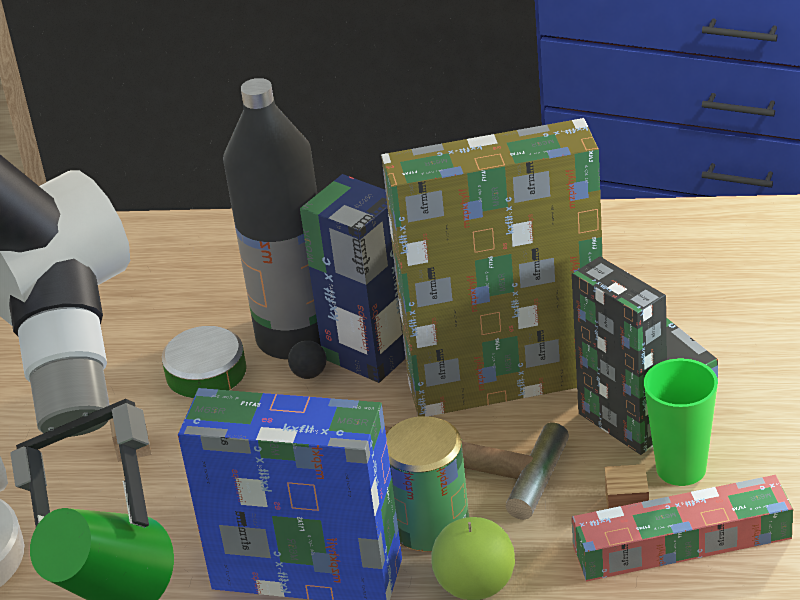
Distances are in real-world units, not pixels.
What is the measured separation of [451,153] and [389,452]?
0.936 ft

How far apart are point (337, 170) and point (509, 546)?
226.1cm

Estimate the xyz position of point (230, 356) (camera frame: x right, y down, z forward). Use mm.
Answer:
(-175, 58, 2040)

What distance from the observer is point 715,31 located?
3.06 meters

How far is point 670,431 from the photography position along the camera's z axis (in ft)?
6.01

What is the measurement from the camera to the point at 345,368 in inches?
81.13

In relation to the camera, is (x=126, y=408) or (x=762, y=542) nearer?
(x=126, y=408)

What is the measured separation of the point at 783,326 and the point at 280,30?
8.335ft

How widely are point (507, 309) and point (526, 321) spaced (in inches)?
1.04

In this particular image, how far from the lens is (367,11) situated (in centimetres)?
445.0

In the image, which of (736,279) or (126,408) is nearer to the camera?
(126,408)

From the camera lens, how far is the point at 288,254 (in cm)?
199.7

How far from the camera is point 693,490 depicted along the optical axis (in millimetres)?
1875

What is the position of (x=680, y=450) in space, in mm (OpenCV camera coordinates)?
(262, 140, 1847)

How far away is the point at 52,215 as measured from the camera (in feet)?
5.24

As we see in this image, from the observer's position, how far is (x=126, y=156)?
4079 millimetres

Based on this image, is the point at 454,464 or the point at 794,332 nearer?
the point at 454,464
